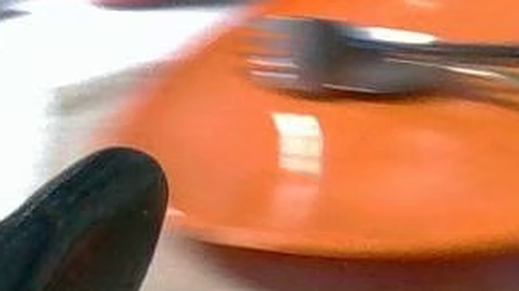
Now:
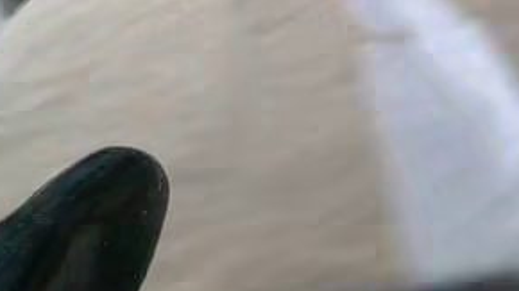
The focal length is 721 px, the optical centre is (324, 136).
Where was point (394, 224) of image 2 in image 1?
out of view
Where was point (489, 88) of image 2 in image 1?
out of view
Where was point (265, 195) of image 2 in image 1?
out of view
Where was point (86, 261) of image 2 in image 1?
on the gripper
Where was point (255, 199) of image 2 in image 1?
out of view
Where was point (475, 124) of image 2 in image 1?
out of view
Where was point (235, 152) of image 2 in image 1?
out of view
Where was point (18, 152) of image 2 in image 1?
out of view
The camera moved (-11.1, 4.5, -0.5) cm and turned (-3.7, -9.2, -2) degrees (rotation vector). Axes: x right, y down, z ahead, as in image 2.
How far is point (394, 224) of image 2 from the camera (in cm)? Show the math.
Match in image 1: out of view, so can't triangulate
Estimated depth ~ 16.0 cm
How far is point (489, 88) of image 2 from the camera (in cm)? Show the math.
Match in image 1: out of view, so can't triangulate
Estimated depth ~ 20.6 cm
